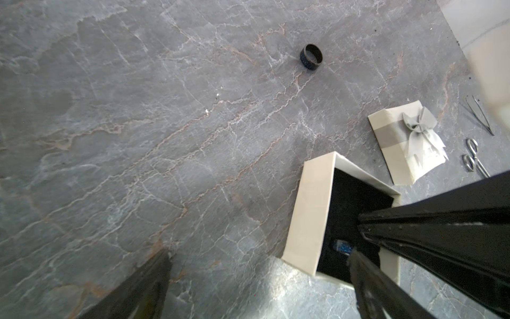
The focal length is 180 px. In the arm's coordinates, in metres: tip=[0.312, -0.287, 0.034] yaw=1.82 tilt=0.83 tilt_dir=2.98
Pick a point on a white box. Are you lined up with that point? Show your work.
White box: at (301, 253)
Going straight down, the gripper lands at: (245, 250)
Offset right in the picture ≈ 0.029 m
Offset up in the picture ≈ 0.000 m
Picture right, in the arm's axes = (cos(yaw), sin(yaw)) = (cos(1.82), sin(1.82)) = (-0.247, 0.969)
Picture up, in the arm's axes = (-sin(yaw), cos(yaw)) = (-0.969, -0.247)
Move = offset right × picture right + offset up × picture up = 0.029 × (-0.247, 0.969) + 0.000 × (-0.969, -0.247) = (-0.007, 0.028) m
Goal = tip + move = (0.312, -0.287) + (-0.007, 0.028) = (0.305, -0.259) m
Length of the move = √((-0.007)² + 0.028²) = 0.029 m
Lined up (within 0.02 m)? 0.029 ≥ 0.02, so no
